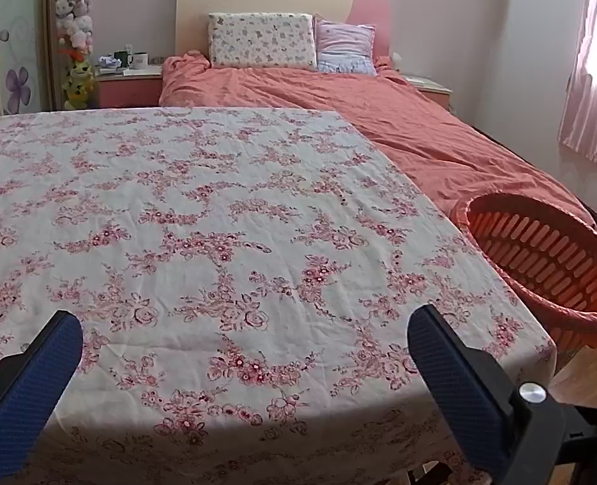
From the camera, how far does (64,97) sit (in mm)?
2159

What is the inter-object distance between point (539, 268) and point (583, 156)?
2.43m

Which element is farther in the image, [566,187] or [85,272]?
[566,187]

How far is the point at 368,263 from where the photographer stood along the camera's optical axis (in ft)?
1.14

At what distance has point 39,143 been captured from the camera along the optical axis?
18.56 inches

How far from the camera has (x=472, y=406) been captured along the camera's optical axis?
8.3 cm

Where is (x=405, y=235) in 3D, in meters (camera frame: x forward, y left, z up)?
(0.394, -0.109, 0.005)

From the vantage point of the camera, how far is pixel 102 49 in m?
2.17

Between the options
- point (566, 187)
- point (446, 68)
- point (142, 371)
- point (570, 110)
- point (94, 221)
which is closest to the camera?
point (142, 371)

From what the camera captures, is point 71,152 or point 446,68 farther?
point 446,68

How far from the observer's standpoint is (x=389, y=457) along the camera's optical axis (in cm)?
28.6

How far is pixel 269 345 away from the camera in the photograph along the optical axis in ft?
0.85

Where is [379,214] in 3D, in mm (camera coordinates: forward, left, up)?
(423, -89, 30)

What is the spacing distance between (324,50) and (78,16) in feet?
5.29

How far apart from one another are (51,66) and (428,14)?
2860 mm

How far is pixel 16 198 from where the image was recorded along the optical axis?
348 millimetres

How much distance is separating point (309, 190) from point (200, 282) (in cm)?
19.7

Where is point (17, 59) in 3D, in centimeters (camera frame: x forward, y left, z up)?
(159.6, 154.3, 99.7)

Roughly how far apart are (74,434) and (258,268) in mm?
194

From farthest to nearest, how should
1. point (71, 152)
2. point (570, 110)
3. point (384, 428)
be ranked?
point (570, 110), point (71, 152), point (384, 428)

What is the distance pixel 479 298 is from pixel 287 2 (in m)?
2.54

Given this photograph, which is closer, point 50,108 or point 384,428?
point 384,428

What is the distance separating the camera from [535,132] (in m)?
2.66
